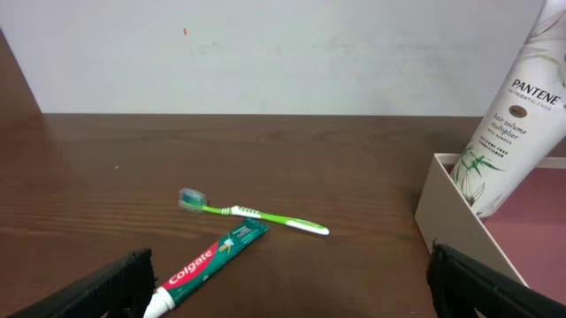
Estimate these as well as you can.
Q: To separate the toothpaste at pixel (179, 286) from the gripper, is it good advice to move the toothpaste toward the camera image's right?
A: No.
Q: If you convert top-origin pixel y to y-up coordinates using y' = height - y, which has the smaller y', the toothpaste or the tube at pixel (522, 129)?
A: The toothpaste.
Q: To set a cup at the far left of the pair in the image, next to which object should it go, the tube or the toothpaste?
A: The toothpaste.
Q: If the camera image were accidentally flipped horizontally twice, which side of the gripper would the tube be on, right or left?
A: Right.
